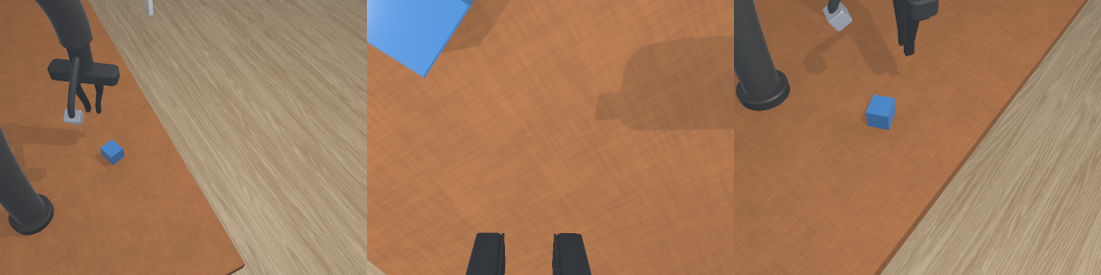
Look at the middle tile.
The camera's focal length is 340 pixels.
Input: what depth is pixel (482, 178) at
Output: Approx. 21.7 centimeters
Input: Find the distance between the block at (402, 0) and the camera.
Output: Approx. 12.5 centimeters
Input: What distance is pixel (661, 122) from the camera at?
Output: Approx. 20.7 centimeters
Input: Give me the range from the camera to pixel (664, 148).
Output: Approx. 21.7 centimeters
